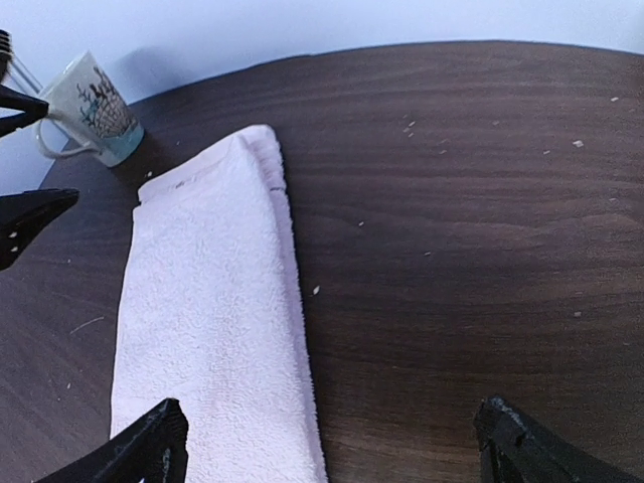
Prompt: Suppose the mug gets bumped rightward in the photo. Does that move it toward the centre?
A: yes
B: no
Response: A

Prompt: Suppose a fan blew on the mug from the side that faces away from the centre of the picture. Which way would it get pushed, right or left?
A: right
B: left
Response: A

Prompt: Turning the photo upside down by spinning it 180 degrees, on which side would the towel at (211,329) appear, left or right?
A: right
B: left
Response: A

